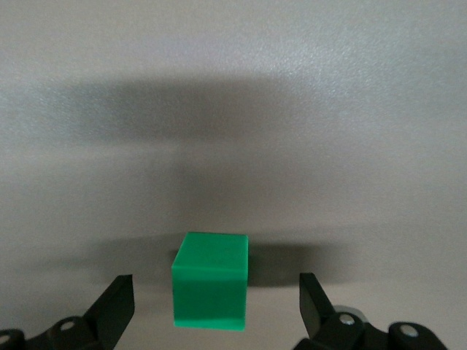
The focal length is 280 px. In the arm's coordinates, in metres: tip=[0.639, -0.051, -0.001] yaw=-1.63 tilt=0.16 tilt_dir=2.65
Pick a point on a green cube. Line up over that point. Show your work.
Green cube: pixel (211, 262)
Going straight down, the gripper lands at: (216, 278)
Error right in the picture ≈ 0.002 m
Error up in the picture ≈ 0.025 m
Picture right, in the arm's axes = (cos(yaw), sin(yaw)) = (cos(-1.63), sin(-1.63)) = (-0.059, -0.998)
Picture up, in the arm's axes = (-sin(yaw), cos(yaw)) = (0.998, -0.059)
Move = error right * picture right + error up * picture up = 0.002 * (-0.059, -0.998) + 0.025 * (0.998, -0.059) = (0.025, -0.003) m
Goal = tip + move = (0.639, -0.051) + (0.025, -0.003) = (0.664, -0.054) m
Distance to move = sqrt(0.025^2 + (-0.003)^2) = 0.025 m
Lined up before the move (within 0.02 m)? 0.025 >= 0.02, so no
